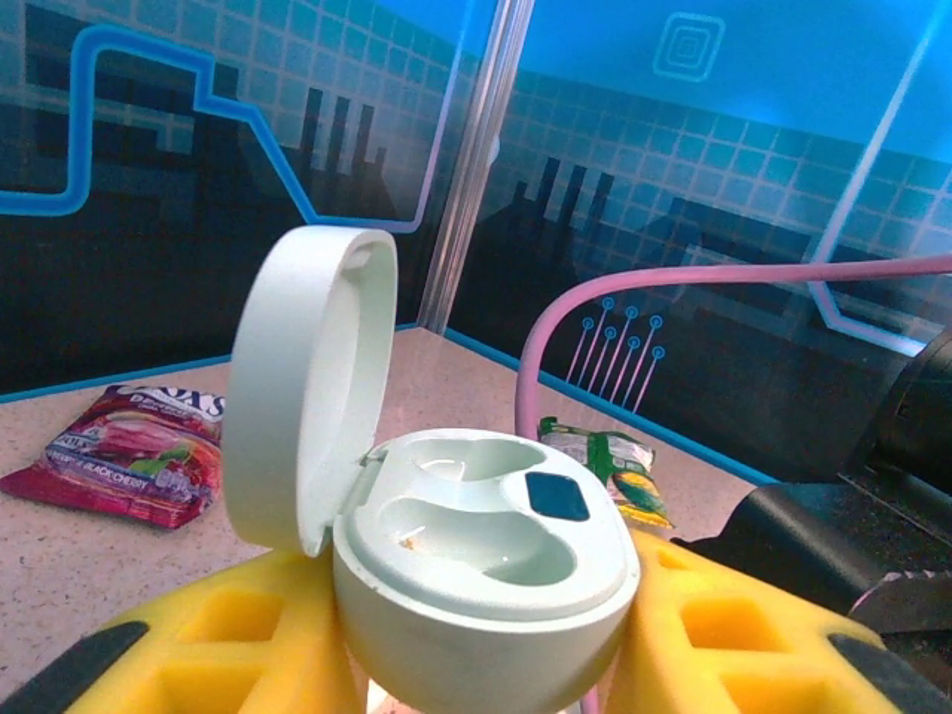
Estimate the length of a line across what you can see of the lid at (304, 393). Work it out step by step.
Physical size ≈ 3.6 cm
Opposite edges: (279, 548), (332, 227)
Size in pixels = √((332 − 279)² + (548 − 227)²) = 325 px
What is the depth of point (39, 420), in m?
0.446
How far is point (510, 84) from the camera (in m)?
0.857
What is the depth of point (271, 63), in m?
0.576
